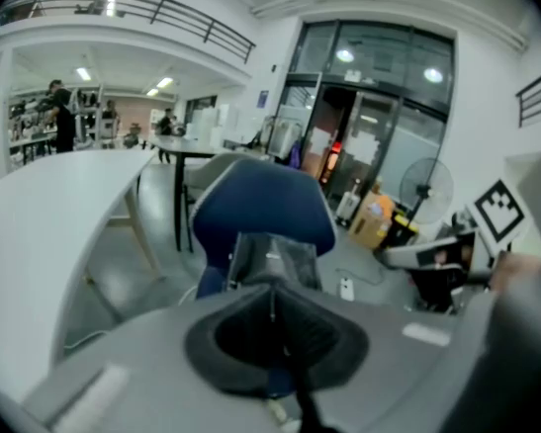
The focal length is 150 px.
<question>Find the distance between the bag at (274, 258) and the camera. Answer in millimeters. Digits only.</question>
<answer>386</answer>
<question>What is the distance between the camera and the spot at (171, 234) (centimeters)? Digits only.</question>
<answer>116.5</answer>
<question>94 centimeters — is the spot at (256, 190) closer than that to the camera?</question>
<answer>yes</answer>
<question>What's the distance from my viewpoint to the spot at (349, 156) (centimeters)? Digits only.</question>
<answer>254.2</answer>
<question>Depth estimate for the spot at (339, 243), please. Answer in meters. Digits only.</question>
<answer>1.805</answer>
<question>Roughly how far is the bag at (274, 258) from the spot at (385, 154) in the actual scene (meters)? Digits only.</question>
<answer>2.963</answer>
